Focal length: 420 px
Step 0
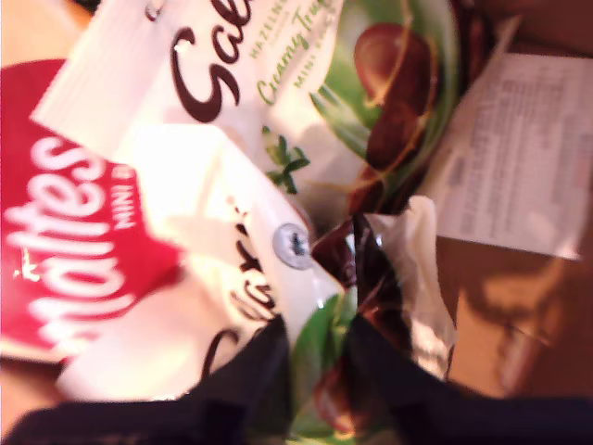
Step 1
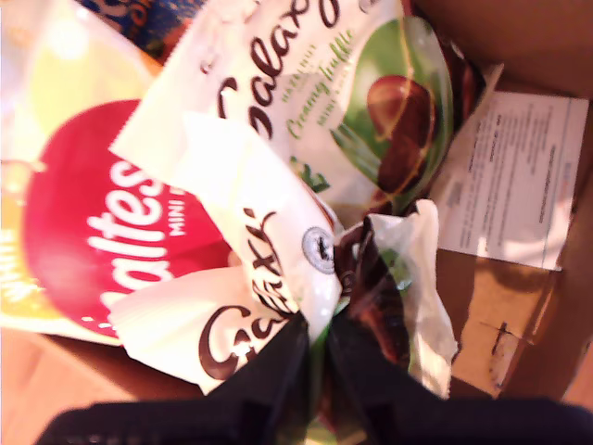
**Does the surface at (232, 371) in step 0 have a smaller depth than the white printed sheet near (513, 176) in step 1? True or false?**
True

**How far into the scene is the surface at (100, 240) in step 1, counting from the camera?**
Approx. 16.6cm

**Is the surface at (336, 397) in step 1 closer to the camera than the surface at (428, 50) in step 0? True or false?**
True

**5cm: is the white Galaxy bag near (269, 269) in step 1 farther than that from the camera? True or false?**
True

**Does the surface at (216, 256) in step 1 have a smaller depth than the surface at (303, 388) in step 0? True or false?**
False

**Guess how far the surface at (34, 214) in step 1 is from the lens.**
Approx. 15.6cm

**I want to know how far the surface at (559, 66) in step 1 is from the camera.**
Approx. 17.9cm

